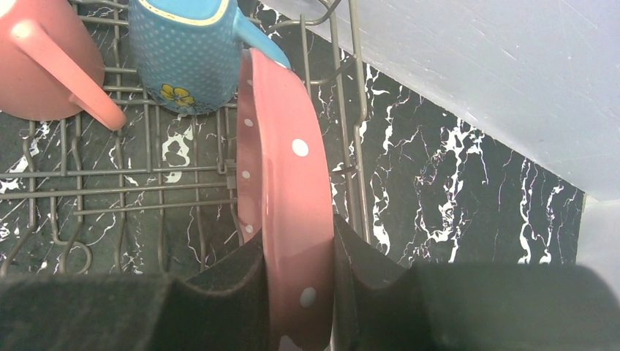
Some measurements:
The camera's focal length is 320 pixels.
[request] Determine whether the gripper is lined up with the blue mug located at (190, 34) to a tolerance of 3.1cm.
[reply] no
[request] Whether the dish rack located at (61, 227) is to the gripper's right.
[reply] no
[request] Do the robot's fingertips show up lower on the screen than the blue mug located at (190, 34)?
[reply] yes
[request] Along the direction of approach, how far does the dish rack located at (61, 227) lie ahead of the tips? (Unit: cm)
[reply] 4.5
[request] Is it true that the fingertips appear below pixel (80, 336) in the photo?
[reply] no
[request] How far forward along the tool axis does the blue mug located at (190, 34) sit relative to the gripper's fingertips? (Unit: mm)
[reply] 93
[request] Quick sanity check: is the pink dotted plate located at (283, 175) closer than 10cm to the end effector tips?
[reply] yes
